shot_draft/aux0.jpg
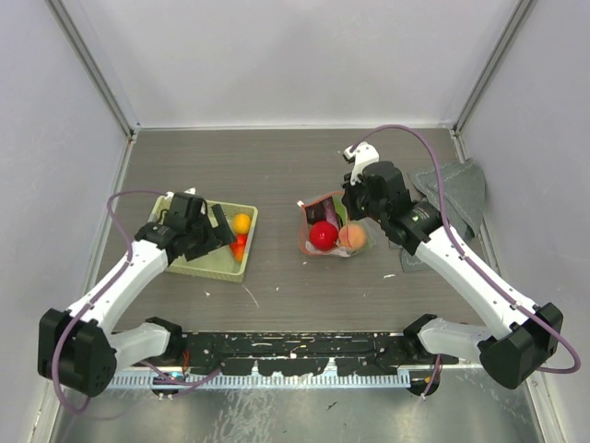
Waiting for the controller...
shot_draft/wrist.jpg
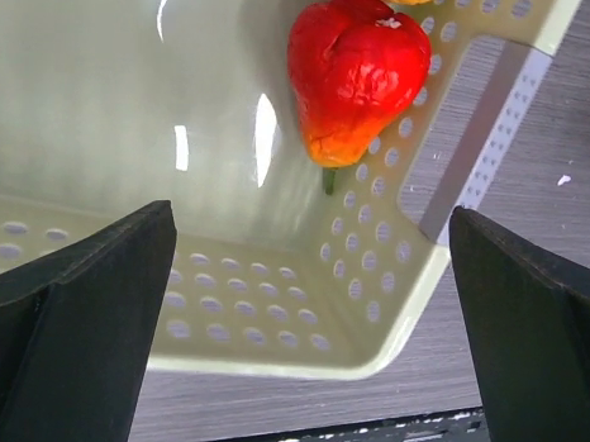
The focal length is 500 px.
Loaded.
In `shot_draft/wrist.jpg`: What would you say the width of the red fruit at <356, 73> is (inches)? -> about 2.2 inches
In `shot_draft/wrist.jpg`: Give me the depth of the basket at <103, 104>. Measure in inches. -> about 8.1 inches
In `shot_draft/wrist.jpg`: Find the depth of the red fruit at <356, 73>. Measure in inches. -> about 7.2 inches
